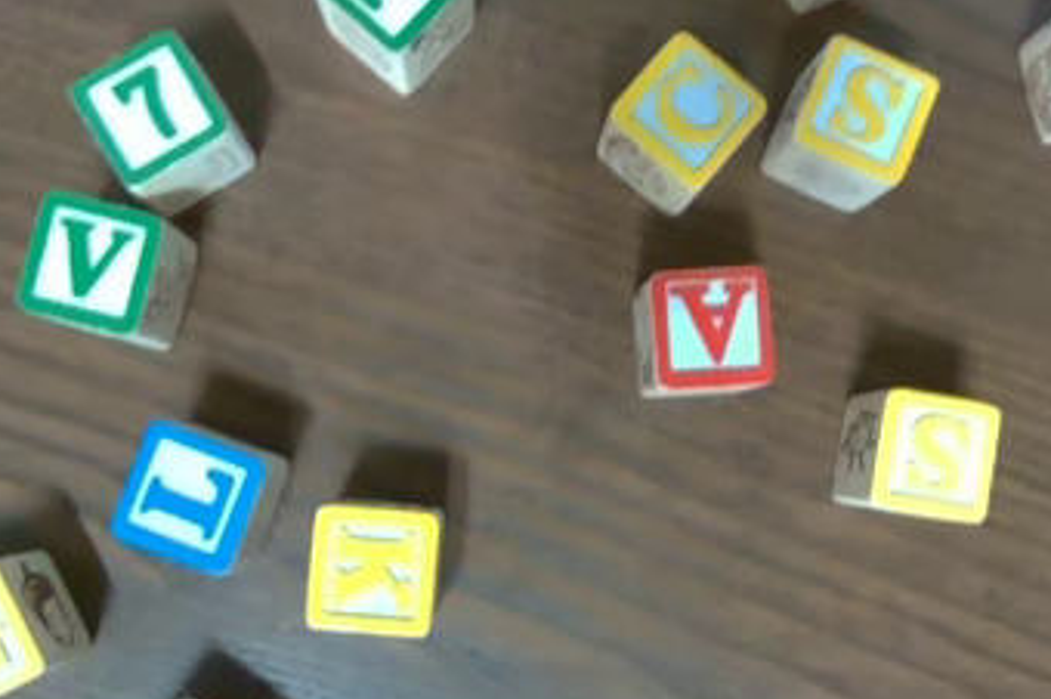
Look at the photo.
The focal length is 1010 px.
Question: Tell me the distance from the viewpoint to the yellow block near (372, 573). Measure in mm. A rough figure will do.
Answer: 243 mm

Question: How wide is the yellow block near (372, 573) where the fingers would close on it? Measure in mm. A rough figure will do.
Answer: 31 mm

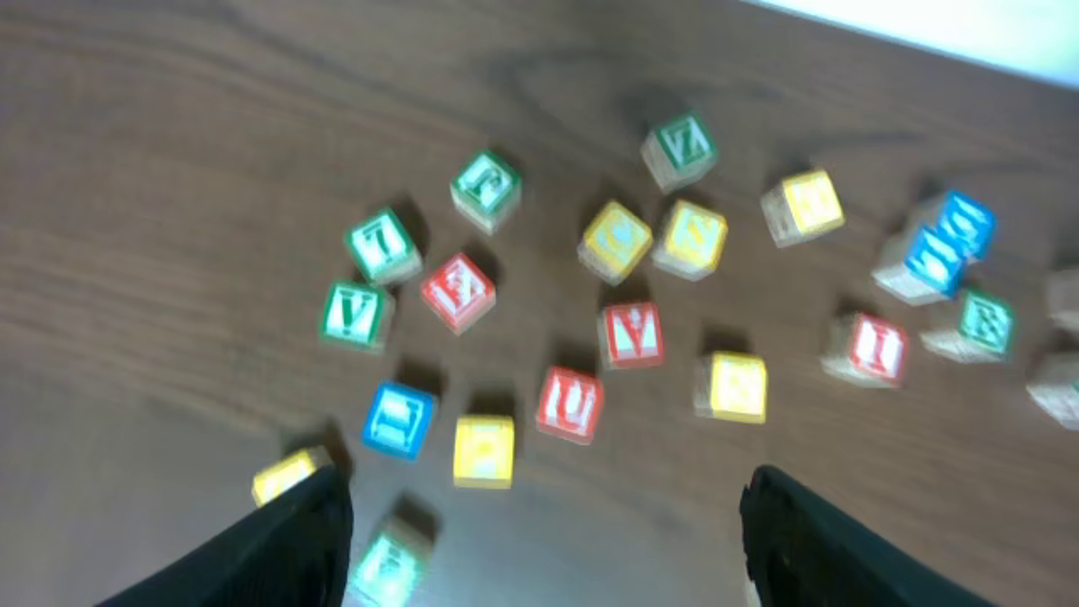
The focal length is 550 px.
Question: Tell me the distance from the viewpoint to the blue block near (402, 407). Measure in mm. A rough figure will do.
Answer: 285 mm

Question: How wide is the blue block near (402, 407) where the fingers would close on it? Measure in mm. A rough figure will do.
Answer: 32 mm

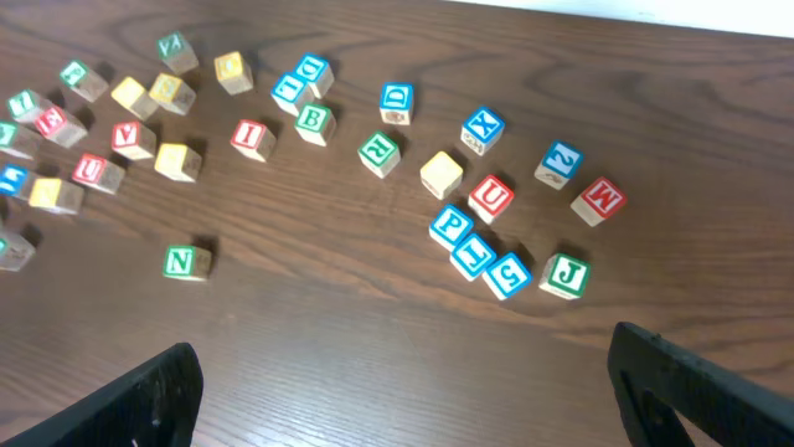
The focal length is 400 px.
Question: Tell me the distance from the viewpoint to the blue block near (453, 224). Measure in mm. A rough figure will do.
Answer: 369 mm

